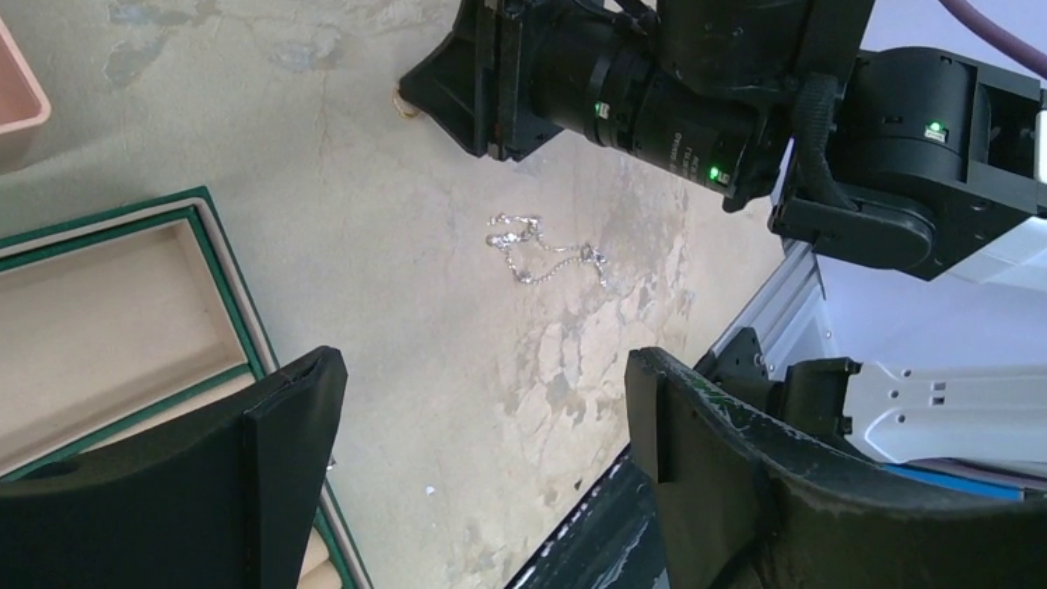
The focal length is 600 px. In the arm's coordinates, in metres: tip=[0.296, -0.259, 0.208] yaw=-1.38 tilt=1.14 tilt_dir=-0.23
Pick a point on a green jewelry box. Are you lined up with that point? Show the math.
Green jewelry box: at (93, 329)
Spot straight below the gripper: (236, 350)
Offset right in the picture ≈ -0.065 m
Offset up in the picture ≈ 0.008 m
Picture right, in the arm's axes = (cos(yaw), sin(yaw)) = (cos(-1.38), sin(-1.38)) = (0.190, -0.982)
Picture up, in the arm's axes = (-sin(yaw), cos(yaw)) = (0.982, 0.190)
Move = offset right × picture right + offset up × picture up = -0.065 × (0.190, -0.982) + 0.008 × (0.982, 0.190) = (-0.004, 0.065) m
Goal = tip + move = (0.296, -0.259) + (-0.004, 0.065) = (0.292, -0.194) m
Distance to move = √((-0.004)² + 0.065²) = 0.065 m
Lined up (within 0.02 m)? 0.065 ≥ 0.02, so no
